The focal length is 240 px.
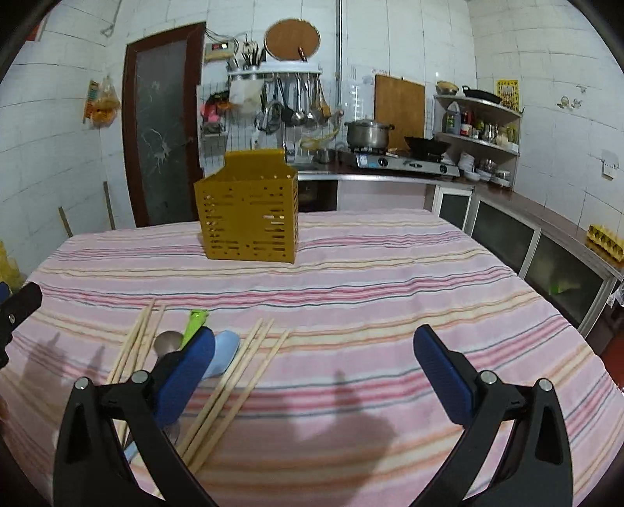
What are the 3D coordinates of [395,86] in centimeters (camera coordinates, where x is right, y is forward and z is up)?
(60.1, 136.1, 123.6)

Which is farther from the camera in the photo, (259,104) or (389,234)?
(259,104)

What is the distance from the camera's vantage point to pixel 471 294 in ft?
0.908

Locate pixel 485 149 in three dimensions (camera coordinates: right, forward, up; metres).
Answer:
(1.432, 1.471, 0.881)

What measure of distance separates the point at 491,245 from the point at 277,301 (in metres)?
1.451

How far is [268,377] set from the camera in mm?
192

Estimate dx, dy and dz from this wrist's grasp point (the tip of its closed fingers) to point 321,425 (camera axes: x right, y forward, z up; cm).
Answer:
(0.6, 2.2, -9.3)

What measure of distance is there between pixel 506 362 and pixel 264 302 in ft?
0.960

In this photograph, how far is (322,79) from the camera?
1.287 m

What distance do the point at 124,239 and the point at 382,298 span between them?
0.547m

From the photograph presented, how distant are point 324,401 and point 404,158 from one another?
1.348m

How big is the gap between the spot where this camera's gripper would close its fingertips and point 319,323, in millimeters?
129

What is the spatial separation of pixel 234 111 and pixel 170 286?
1.412m

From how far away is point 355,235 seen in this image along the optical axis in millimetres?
443

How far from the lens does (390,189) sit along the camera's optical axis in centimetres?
120.9

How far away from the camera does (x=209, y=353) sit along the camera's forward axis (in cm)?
9.7

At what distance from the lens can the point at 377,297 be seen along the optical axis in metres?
0.287

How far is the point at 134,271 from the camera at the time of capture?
0.326 meters

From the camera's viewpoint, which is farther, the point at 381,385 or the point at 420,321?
the point at 420,321

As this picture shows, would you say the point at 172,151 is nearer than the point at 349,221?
No

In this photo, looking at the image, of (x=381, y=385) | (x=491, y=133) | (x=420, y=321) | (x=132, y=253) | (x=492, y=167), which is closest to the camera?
(x=381, y=385)

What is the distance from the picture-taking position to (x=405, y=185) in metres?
1.216

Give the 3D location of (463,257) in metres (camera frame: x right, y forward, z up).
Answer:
(0.265, 0.362, -0.003)

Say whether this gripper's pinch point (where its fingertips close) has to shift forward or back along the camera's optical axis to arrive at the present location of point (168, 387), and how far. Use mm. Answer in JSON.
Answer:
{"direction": "back", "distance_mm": 68}

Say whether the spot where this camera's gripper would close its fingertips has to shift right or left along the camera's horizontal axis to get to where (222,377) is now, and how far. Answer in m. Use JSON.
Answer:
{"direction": "left", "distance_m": 0.081}

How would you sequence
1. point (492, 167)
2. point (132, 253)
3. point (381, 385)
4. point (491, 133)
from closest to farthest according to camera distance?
point (381, 385)
point (132, 253)
point (491, 133)
point (492, 167)

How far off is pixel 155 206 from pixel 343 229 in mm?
1676
